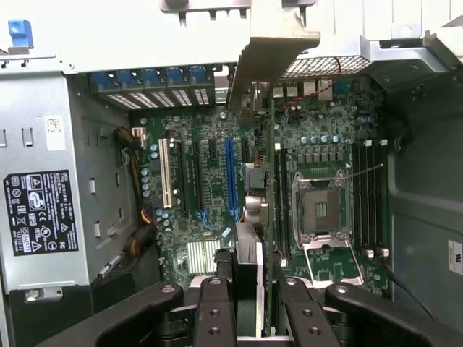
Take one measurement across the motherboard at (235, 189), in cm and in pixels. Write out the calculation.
Real span ≈ 31.9 cm
Endpoints: (143, 191), (386, 186)
Span in pixels = √((386 − 143)² + (191 − 186)²) = 243 px
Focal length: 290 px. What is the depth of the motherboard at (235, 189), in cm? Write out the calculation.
Distance = focal length × real span ÷ span in pixels = 290 × 31.9 ÷ 243 = 38.1 cm
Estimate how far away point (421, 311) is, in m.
0.327
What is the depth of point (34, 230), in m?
0.219
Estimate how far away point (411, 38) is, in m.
0.231
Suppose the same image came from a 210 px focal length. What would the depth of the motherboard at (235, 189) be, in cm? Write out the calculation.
Distance = focal length × real span ÷ span in pixels = 210 × 31.9 ÷ 243 = 27.6 cm
